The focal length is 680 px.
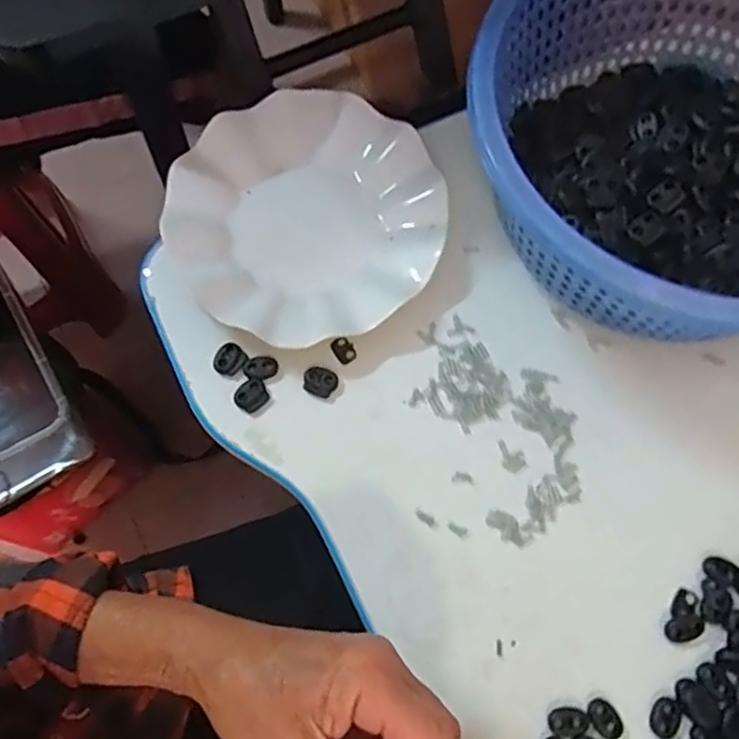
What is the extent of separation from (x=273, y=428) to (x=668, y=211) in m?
0.27

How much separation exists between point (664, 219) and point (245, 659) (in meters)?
0.34

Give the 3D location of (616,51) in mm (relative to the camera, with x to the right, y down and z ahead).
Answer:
(175, -223, 521)

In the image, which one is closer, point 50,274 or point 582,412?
point 582,412

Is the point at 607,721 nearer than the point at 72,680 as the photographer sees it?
No

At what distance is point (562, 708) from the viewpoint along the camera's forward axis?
0.36m

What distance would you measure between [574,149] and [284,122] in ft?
0.65

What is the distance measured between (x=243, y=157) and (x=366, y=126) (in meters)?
0.09

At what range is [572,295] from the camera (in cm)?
42.7

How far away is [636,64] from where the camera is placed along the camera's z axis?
0.53 m

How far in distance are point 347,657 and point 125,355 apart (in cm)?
100.3

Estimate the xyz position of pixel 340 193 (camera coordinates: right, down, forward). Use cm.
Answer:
(-2.1, -12.0, 49.0)

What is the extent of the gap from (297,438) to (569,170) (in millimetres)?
239

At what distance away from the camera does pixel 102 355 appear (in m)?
1.16

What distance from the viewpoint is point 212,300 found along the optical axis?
442 mm

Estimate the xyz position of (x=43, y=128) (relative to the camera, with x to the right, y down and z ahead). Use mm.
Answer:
(-344, -250, 733)

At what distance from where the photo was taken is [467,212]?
489mm

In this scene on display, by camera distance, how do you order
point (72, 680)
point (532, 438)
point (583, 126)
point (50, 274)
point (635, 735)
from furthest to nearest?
point (50, 274)
point (583, 126)
point (532, 438)
point (635, 735)
point (72, 680)

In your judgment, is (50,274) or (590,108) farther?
(50,274)

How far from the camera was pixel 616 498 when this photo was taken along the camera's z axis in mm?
412

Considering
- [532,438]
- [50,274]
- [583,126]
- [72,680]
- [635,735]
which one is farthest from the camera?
[50,274]

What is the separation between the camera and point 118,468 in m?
1.04

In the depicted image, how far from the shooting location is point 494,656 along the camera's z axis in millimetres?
374
